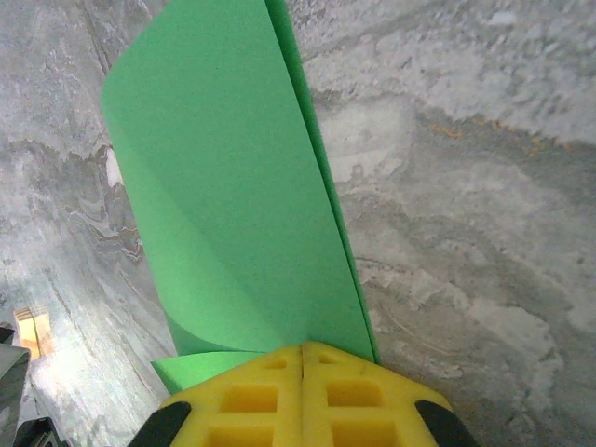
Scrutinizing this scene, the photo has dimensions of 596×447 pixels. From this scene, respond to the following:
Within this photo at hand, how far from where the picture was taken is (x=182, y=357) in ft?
0.48

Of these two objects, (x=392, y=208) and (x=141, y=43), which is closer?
(x=392, y=208)

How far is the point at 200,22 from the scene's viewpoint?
0.10 meters

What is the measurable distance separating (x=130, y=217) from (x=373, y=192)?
0.13m

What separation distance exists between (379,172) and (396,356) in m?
0.04

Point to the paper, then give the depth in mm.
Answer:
(233, 186), 103 mm

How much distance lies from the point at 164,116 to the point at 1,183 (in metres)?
0.42

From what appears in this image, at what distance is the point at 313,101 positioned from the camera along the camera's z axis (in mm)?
78

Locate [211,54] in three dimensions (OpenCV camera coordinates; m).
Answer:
(-0.024, -0.046, 0.098)

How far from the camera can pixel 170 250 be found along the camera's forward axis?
0.14m

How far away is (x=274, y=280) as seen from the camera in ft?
0.32

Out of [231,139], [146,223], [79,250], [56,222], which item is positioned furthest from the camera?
[56,222]

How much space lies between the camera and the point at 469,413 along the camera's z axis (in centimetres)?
6.7

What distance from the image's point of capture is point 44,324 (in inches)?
15.47

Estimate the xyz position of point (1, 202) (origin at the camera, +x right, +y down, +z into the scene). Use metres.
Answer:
(-0.369, -0.027, 0.446)

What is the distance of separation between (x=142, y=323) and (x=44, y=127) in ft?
0.51

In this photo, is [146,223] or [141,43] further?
[146,223]

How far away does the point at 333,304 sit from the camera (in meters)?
0.09
